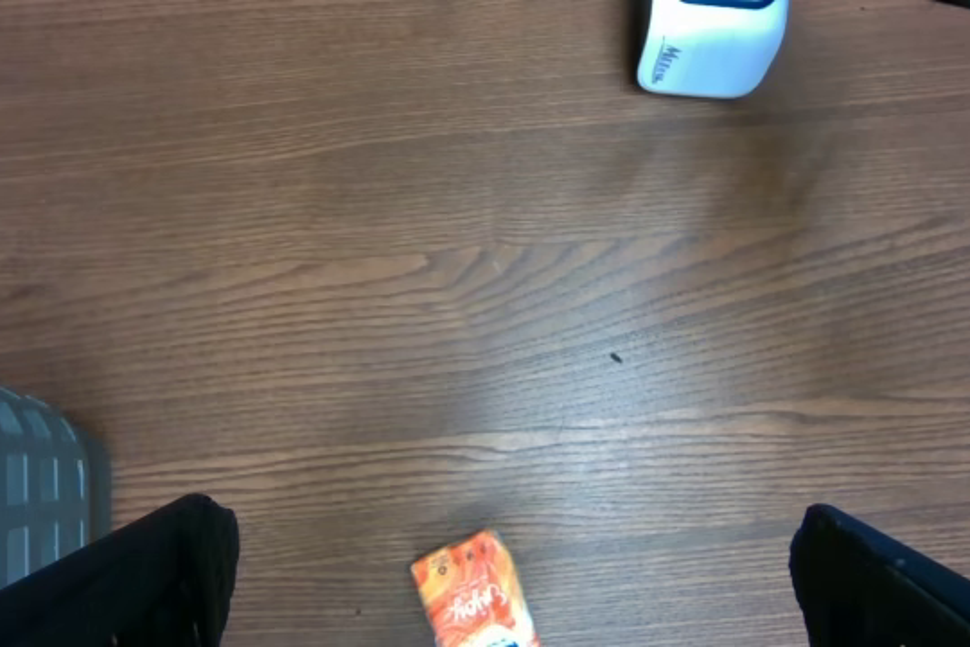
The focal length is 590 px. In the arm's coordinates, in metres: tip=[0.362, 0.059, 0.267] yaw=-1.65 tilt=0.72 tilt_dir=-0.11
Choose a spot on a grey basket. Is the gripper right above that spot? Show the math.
Grey basket: at (20, 469)
Where the gripper would land: (492, 495)
Offset right in the picture ≈ -0.214 m
Offset up in the picture ≈ 0.011 m
Picture right, in the arm's axes = (cos(yaw), sin(yaw)) = (cos(-1.65), sin(-1.65)) = (-0.079, -0.997)
Picture up, in the arm's axes = (-sin(yaw), cos(yaw)) = (0.997, -0.079)
Move = offset right · picture right + offset up · picture up = -0.214 · (-0.079, -0.997) + 0.011 · (0.997, -0.079) = (0.028, 0.212) m
Target = tip + move = (0.362, 0.059) + (0.028, 0.212) = (0.390, 0.271) m
Length of the move = √(0.028² + 0.212²) = 0.214 m
Lined up (within 0.02 m)? 0.214 ≥ 0.02, so no
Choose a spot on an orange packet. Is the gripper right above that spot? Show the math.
Orange packet: at (466, 574)
Where the gripper would land: (492, 495)
Offset right in the picture ≈ -0.014 m
Offset up in the picture ≈ -0.041 m
Picture right, in the arm's axes = (cos(yaw), sin(yaw)) = (cos(-1.65), sin(-1.65)) = (-0.079, -0.997)
Picture up, in the arm's axes = (-sin(yaw), cos(yaw)) = (0.997, -0.079)
Move = offset right · picture right + offset up · picture up = -0.014 · (-0.079, -0.997) + (-0.041) · (0.997, -0.079) = (-0.040, 0.017) m
Target = tip + move = (0.362, 0.059) + (-0.040, 0.017) = (0.322, 0.076) m
Length of the move = √((-0.040)² + 0.017²) = 0.043 m
Lined up (within 0.02 m)? 0.043 ≥ 0.02, so no
